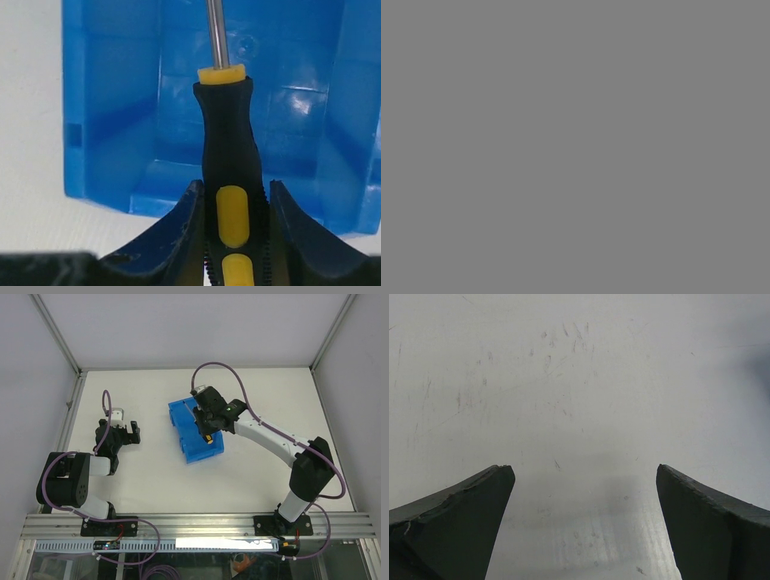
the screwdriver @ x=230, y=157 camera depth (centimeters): 13.1
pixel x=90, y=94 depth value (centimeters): 18.2
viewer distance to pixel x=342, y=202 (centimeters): 19.3
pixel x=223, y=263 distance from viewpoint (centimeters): 13.8
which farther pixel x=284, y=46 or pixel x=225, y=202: pixel x=284, y=46
